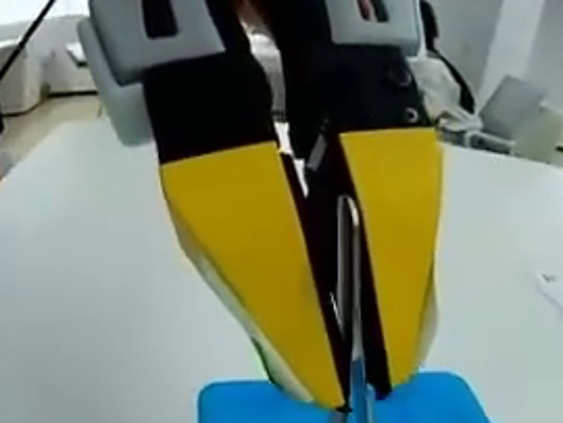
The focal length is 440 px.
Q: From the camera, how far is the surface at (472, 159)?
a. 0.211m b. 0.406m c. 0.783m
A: c.
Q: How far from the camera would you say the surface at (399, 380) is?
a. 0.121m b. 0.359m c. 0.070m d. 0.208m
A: c.
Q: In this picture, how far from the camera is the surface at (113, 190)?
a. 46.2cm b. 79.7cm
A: a.
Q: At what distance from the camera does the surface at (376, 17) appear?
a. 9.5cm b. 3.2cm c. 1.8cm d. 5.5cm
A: a.
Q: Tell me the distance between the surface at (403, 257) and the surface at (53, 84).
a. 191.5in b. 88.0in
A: a.
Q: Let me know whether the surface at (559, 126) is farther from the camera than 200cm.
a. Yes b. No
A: a.
